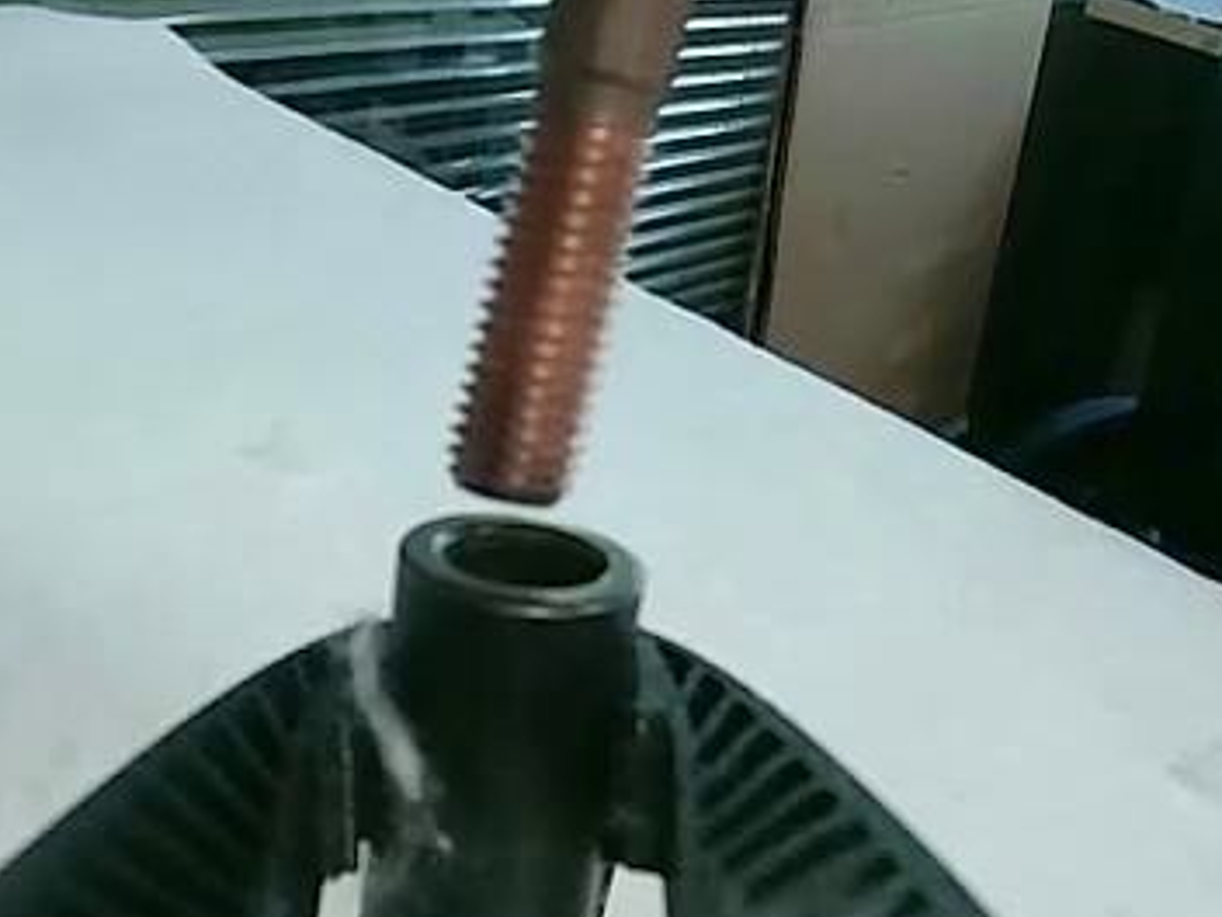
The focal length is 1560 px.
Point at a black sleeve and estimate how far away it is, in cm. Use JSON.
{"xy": [505, 765], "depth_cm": 12.5}
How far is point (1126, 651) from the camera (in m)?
0.44
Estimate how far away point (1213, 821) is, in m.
0.38
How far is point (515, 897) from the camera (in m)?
0.13
